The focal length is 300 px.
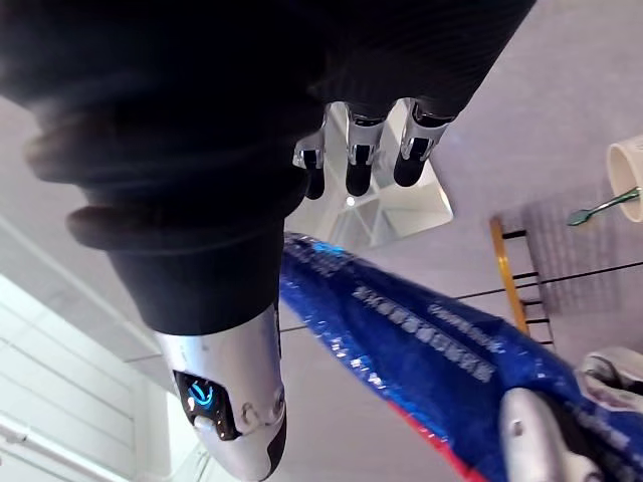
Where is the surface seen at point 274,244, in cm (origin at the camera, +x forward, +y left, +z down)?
(6.5, 0.8, -0.1)

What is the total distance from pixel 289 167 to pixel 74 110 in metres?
0.032

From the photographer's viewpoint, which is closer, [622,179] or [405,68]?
[405,68]

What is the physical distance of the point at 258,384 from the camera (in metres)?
0.070

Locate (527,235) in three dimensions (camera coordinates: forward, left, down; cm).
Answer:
(53.6, -37.9, -2.7)

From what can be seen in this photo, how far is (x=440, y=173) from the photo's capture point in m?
0.499

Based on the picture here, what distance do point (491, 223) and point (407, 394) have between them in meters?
0.509

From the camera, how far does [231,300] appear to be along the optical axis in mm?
62

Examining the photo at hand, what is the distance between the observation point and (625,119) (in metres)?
0.387

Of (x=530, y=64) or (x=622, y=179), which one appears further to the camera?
(x=530, y=64)

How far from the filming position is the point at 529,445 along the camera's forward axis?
87mm

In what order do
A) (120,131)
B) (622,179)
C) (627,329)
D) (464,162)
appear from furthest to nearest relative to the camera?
(627,329), (464,162), (622,179), (120,131)

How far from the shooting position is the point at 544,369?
0.321ft

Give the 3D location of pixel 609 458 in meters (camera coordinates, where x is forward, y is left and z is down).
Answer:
(0.085, -0.086, 0.061)

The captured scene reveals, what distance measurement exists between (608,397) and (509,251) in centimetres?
55.1

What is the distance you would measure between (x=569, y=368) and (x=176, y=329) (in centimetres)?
11.9

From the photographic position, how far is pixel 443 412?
0.105 metres

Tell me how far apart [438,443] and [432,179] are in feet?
1.540

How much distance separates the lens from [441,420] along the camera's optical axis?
105mm

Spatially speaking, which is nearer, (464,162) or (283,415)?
(283,415)

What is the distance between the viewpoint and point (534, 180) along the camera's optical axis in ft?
1.541

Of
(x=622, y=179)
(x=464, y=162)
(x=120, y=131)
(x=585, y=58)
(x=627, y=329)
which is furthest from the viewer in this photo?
(x=627, y=329)

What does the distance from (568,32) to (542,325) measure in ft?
1.870
